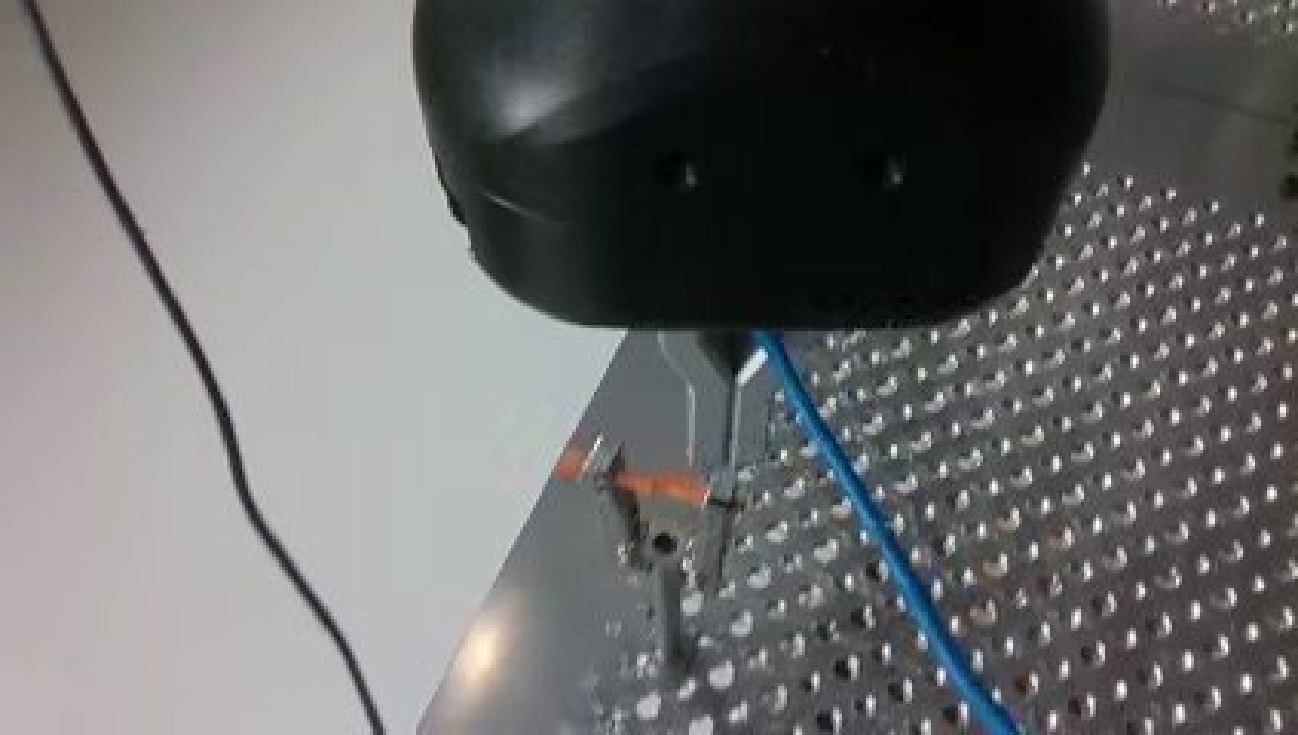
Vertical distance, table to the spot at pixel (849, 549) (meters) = 0.000
